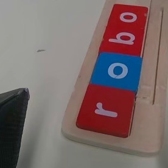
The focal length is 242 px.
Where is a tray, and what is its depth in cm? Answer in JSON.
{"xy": [159, 58], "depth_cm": 18.8}
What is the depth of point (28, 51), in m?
0.211
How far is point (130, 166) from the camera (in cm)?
14.1
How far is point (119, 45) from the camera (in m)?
0.189
